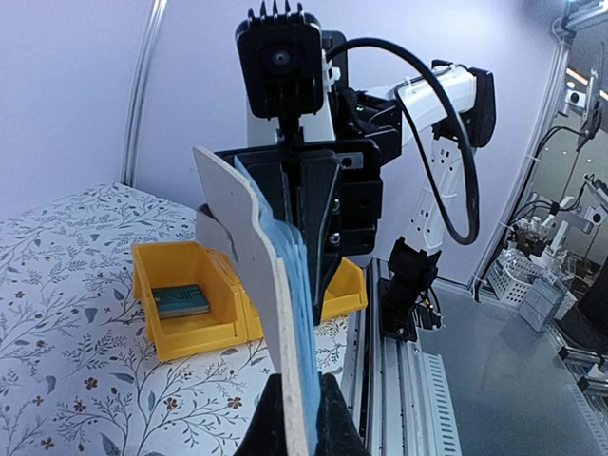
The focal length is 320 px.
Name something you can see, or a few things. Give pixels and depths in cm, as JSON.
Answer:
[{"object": "wallet", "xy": [238, 237], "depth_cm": 12.1}]

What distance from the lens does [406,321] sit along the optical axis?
1.819 ft

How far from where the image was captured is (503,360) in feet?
1.680

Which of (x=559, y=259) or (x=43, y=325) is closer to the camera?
(x=43, y=325)

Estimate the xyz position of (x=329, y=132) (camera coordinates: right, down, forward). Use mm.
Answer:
(16, -53, 182)

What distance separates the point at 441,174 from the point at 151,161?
762mm

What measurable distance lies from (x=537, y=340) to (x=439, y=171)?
526mm

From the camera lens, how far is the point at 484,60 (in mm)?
601

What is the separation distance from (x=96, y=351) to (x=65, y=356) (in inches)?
1.67

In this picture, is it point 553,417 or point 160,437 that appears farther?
point 553,417

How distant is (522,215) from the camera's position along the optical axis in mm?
678

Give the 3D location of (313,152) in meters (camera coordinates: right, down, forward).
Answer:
(0.007, -0.038, 0.170)

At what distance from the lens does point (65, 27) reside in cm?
46.2

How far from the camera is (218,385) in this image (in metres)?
0.346

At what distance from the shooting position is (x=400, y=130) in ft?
0.959

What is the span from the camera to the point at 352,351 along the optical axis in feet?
1.542

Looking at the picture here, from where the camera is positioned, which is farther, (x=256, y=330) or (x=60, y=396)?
(x=256, y=330)

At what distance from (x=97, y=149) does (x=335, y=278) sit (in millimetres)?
675
